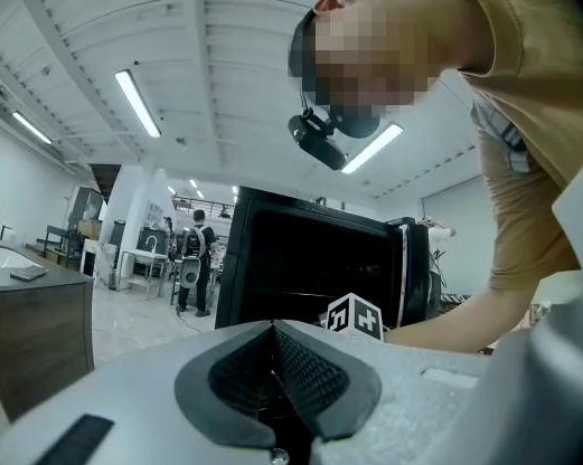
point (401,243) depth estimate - 14.8 inches
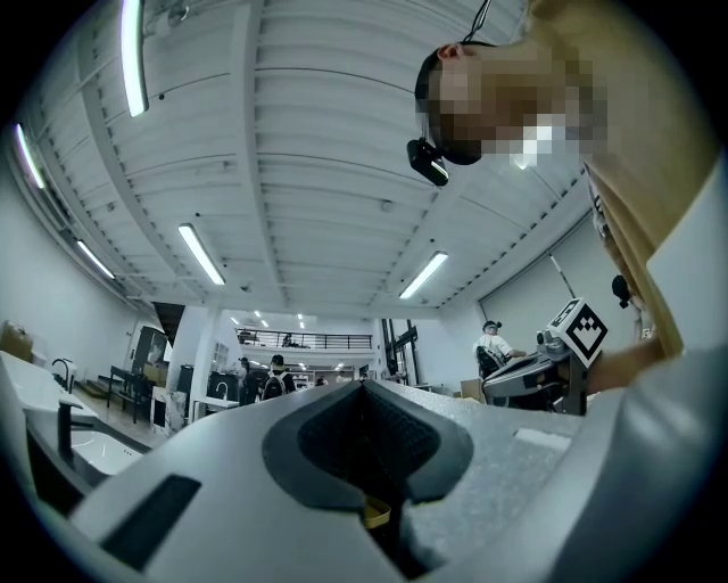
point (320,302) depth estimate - 147.7 inches
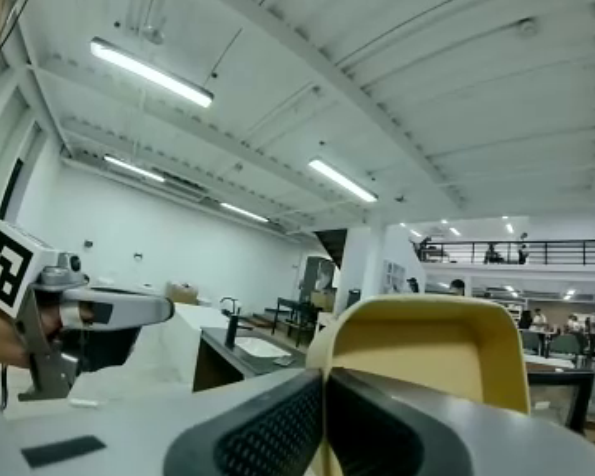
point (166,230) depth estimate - 217.4 inches
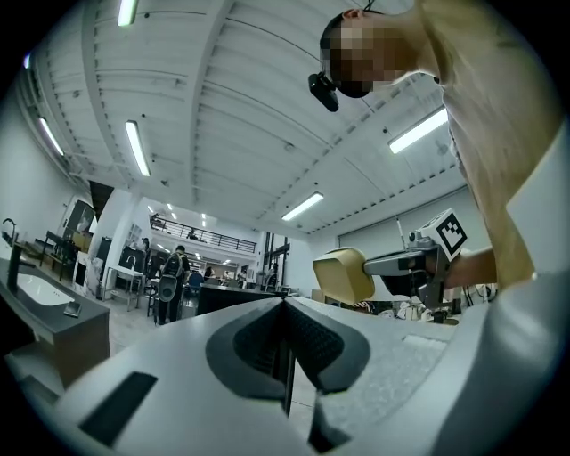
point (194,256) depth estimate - 198.6 inches
